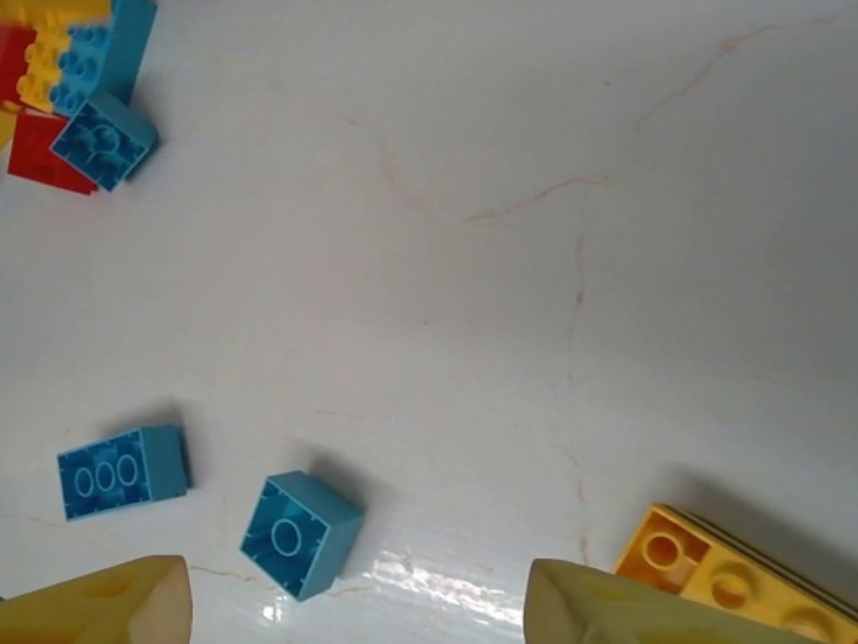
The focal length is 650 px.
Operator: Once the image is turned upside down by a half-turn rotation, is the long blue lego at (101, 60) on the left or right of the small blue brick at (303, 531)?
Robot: right
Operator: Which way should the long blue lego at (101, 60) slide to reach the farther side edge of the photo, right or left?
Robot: right
